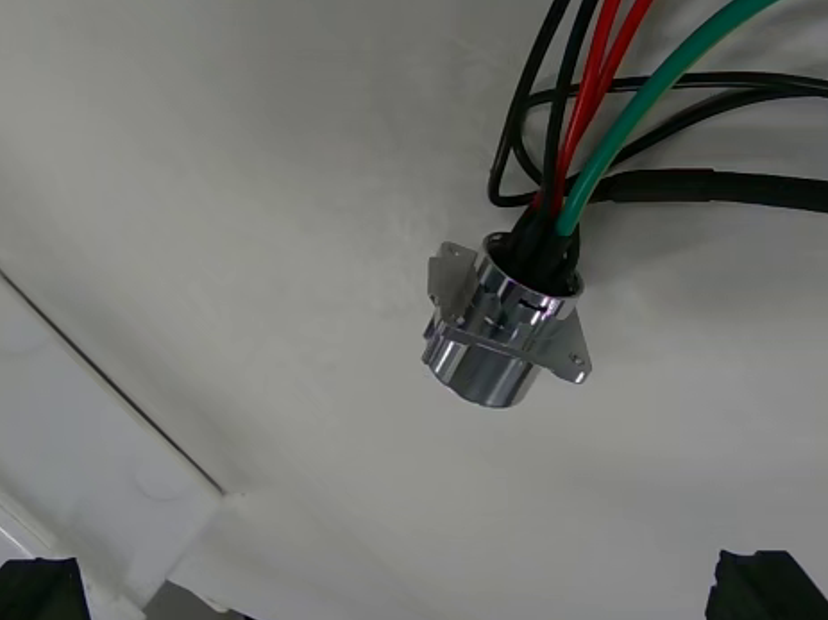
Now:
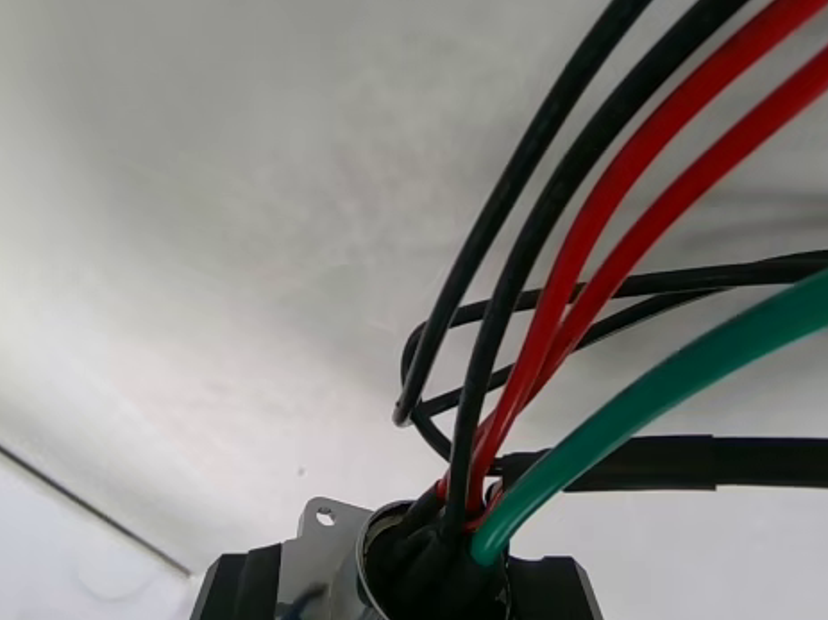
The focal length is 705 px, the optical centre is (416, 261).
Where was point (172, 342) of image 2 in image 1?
[255, 251]
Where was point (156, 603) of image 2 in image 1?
[192, 510]
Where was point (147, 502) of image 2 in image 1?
[205, 402]
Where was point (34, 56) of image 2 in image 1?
[206, 40]
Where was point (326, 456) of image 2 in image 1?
[351, 351]
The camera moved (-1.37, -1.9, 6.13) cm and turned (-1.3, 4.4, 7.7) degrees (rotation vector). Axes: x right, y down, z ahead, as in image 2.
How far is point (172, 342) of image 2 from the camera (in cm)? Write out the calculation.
Same point in image 1: (255, 251)
Lens distortion: small
With the camera's turn undone = (255, 251) rotated by (1.3, -4.4, -7.7) degrees = (196, 260)
Shift in y = 260 - 342 = -82 px
Pixels from centre = 260 - 261 = -1 px
Depth = (focal length · move down - pixels from centre · move ahead) / shift = (705 · (-1.9) - (-1) · 6.13) / (-82) = (-1339.5 - (-6.13)) / (-82) = -1333.37 / (-82) = 16.3 cm
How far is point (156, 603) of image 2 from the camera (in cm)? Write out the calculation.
Same point in image 1: (192, 510)
Lens distortion: small
With the camera's turn undone = (192, 510) rotated by (1.3, -4.4, -7.7) degrees = (169, 530)
Shift in y = 530 - 603 = -73 px
Pixels from centre = 530 - 261 = 269 px
Depth = (focal length · move down - pixels from centre · move ahead) / shift = (705 · (-1.9) - 269 · 6.13) / (-73) = (-1339.5 - 1648.97) / (-73) = -2988.47 / (-73) = 40.9 cm
